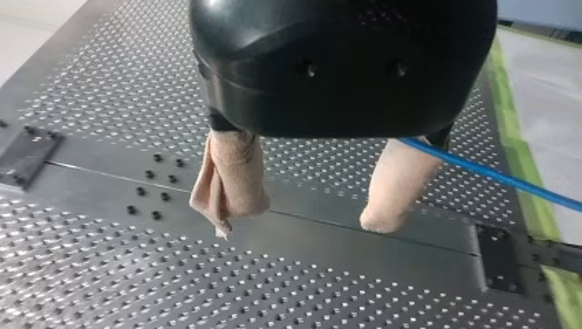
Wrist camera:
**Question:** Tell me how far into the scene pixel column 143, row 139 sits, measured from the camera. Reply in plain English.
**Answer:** In this image, the depth of pixel column 143, row 139 is roughly 58.9 centimeters.

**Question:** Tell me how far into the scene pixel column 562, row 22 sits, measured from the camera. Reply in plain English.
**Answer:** In this image, the depth of pixel column 562, row 22 is roughly 103.0 centimeters.

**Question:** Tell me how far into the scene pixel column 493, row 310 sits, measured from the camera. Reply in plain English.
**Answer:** In this image, the depth of pixel column 493, row 310 is roughly 50.4 centimeters.

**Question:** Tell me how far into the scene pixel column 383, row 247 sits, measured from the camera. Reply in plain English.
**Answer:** In this image, the depth of pixel column 383, row 247 is roughly 53.8 centimeters.

